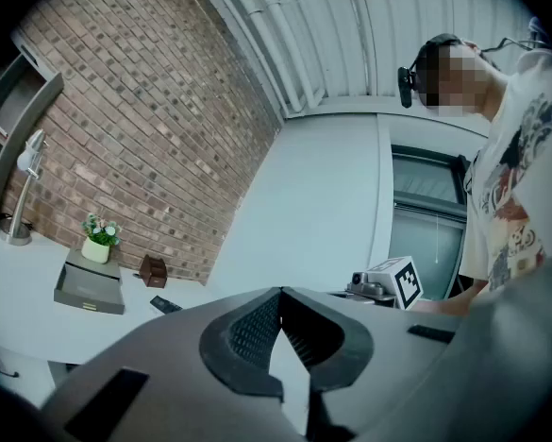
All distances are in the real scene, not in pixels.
- straight-line distance the point at <203, 116> to the point at <273, 146>: 32.4 in
- the point at <357, 124> distance from the point at <168, 141>: 63.2 in
- the point at <378, 229> depth estimate: 28.5 in
- measured depth of the point at <168, 141>: 25.2 in
- closest to lens, the point at <287, 246> or the point at <273, 146>: The point at <287, 246>
- measured distance the point at <287, 246> to the point at <372, 261>: 20.7 in
- the point at <203, 116> observed depth: 30.3 in
